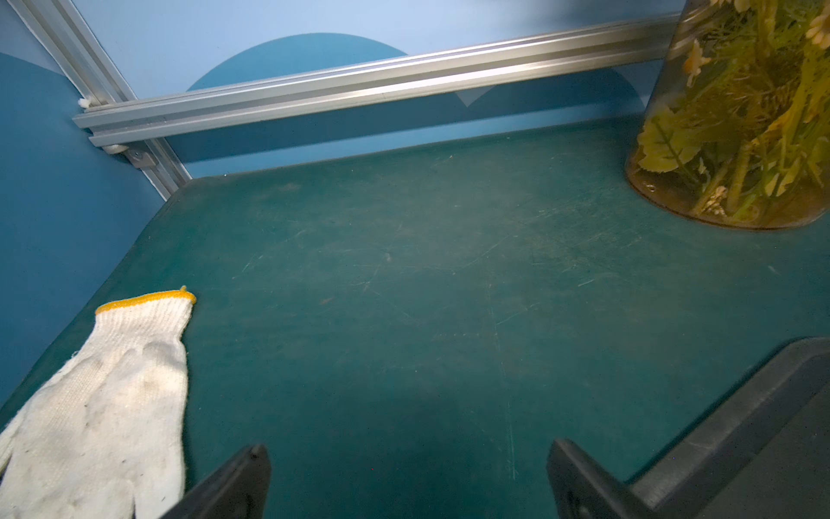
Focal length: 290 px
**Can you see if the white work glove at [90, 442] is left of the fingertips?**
yes

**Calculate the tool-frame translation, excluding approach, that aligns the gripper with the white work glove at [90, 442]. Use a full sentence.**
The in-plane displacement from the gripper axis to the white work glove at [90, 442] amounts to 18.1 centimeters left and 6.5 centimeters down.

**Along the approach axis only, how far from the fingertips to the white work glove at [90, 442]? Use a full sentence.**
Along where the gripper points, the separation between its tips and the white work glove at [90, 442] is 4.4 centimeters.

